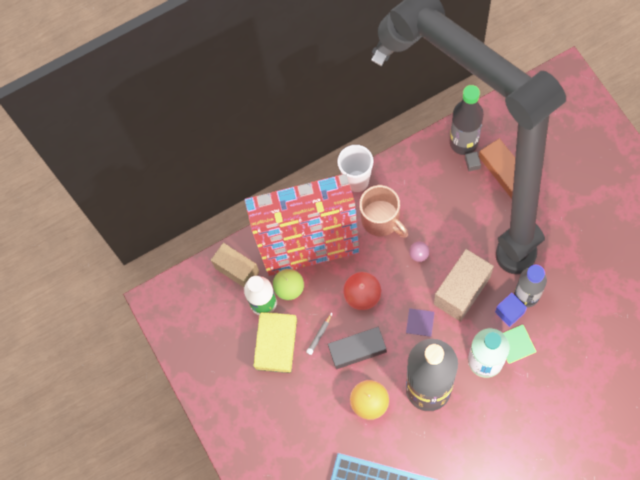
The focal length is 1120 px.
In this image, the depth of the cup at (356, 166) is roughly 2.29m.
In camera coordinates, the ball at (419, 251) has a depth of 2.20m.
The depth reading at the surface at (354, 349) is 2.15m.
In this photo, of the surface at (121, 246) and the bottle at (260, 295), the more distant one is the surface at (121, 246).
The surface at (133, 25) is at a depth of 2.03m.
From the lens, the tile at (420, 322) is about 2.20m away.
